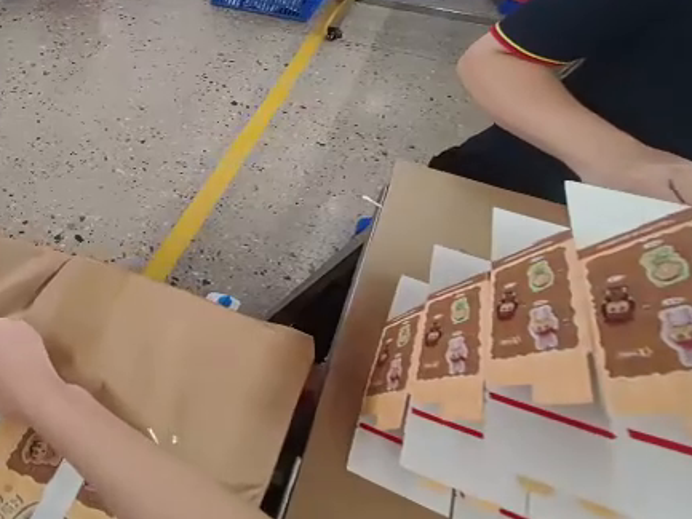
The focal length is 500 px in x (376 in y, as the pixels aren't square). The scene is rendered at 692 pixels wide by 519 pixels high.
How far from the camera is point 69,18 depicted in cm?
170.4

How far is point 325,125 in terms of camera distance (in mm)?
1897

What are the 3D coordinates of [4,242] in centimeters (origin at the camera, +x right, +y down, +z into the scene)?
(-28.8, -0.6, 39.4)

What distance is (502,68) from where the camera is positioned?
2.608ft

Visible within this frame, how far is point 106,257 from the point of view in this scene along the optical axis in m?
1.22

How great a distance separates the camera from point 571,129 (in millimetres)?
758

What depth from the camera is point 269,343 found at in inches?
18.50

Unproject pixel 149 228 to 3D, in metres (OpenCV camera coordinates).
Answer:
(-0.475, -0.085, 1.322)

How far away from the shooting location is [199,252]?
1.36 m

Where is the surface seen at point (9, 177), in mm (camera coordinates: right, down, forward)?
(-888, -274, 1209)

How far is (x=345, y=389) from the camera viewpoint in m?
0.52

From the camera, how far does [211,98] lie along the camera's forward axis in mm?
1732
